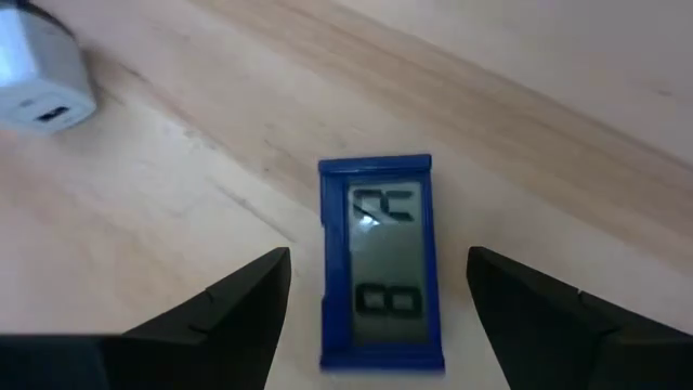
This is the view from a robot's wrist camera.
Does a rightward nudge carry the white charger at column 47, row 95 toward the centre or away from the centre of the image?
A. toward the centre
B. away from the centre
A. toward the centre
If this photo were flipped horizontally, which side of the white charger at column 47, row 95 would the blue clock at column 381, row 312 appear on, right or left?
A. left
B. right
A. left
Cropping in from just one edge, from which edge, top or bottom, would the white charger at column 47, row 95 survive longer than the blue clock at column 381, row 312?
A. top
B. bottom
B. bottom
